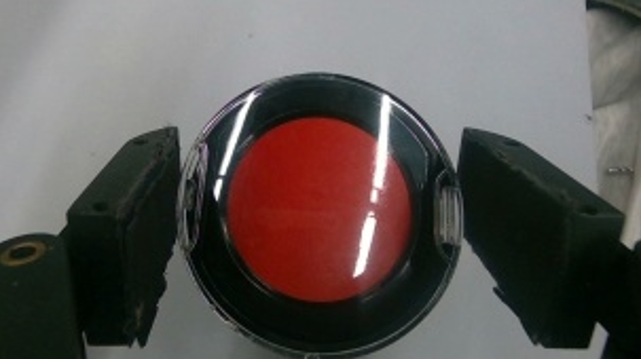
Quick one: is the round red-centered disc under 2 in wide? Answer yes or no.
Yes.
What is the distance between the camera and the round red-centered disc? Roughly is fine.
3 in.
